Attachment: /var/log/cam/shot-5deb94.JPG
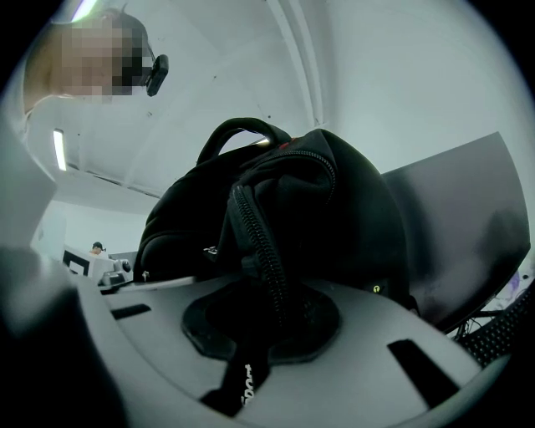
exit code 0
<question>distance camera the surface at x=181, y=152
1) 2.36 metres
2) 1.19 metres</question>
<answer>1)</answer>
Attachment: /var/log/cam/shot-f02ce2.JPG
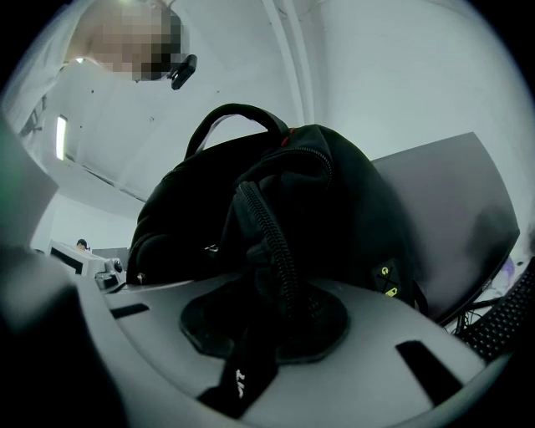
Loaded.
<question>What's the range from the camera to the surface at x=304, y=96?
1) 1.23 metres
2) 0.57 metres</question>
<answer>1)</answer>
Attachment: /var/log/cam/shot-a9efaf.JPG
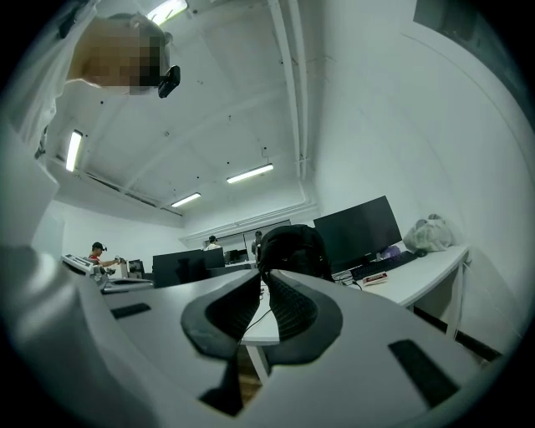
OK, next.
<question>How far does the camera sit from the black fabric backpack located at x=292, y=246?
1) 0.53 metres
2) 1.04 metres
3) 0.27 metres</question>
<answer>1)</answer>
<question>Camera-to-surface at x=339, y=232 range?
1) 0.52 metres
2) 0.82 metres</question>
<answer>2)</answer>
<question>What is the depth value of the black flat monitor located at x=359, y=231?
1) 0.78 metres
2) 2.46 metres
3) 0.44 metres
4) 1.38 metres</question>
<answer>1)</answer>
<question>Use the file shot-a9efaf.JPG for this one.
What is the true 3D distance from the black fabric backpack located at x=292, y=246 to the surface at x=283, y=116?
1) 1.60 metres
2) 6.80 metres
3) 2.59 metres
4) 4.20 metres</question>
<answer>3)</answer>
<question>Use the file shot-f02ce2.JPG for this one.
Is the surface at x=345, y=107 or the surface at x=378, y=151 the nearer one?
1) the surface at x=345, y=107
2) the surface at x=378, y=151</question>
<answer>2)</answer>
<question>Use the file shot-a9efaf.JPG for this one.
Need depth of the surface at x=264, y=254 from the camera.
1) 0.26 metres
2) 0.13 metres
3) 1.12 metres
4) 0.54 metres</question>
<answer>4)</answer>
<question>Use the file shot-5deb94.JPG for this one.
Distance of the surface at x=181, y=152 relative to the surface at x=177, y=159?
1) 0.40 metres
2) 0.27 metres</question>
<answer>2)</answer>
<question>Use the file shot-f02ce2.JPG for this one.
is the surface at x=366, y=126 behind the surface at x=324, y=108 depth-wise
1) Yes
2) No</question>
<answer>2)</answer>
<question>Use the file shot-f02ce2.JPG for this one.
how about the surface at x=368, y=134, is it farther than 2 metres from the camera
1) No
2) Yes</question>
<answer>1)</answer>
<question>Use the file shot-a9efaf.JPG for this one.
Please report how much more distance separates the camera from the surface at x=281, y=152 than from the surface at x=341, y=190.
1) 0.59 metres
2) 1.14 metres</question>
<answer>2)</answer>
